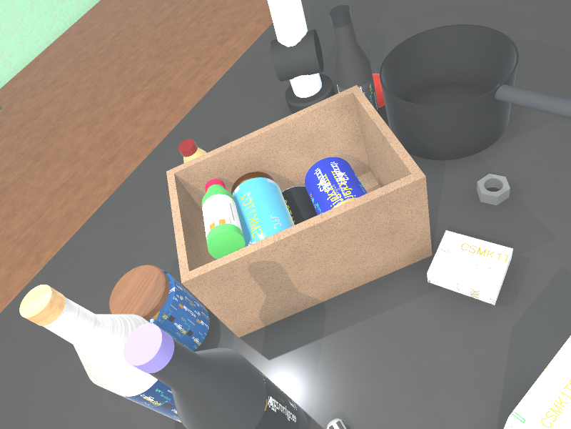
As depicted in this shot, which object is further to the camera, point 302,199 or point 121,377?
point 302,199

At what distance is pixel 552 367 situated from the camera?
32.2 cm

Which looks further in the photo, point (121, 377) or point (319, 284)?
point (319, 284)

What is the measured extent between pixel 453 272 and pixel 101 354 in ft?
1.373

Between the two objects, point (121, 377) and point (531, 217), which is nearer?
point (121, 377)

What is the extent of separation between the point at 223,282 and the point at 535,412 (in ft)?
1.083

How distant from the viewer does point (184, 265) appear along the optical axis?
50.0cm

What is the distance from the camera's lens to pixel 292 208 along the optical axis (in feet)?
2.053

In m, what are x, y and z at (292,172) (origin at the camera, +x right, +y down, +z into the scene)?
(0.011, -0.066, 0.672)

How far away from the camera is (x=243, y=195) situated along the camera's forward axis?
590 millimetres

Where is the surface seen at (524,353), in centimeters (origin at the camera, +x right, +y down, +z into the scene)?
(27.6, 16.0, 49.0)

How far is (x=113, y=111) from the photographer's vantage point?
8.401ft

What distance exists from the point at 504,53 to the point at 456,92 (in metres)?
0.110

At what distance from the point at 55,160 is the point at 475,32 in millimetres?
2384

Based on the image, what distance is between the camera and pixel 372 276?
593mm

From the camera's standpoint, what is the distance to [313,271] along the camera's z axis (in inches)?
21.40

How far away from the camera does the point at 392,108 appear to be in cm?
67.1
